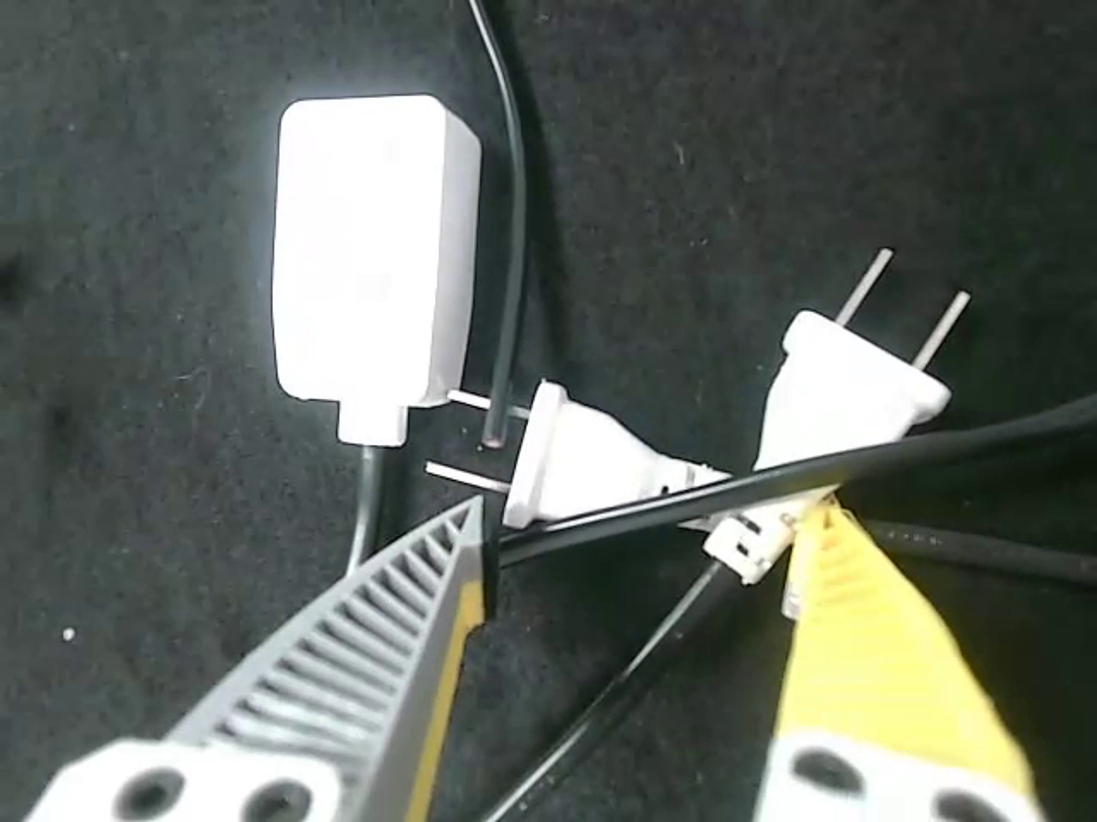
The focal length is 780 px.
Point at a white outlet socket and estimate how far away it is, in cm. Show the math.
Position in the image: (374, 249)
Endpoints: (366, 443), (382, 96)
Span in the image = sqrt((382 - 366)**2 + (443 - 96)**2) = 347 px
Physical span ~ 5.7 cm
Depth = focal length * physical span / span in the image = 780 * 5.7 / 347 = 12.8 cm
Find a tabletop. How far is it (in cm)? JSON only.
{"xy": [772, 136], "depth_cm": 13.0}
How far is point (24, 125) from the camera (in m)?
0.17
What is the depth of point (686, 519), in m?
0.12
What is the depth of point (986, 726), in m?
0.08
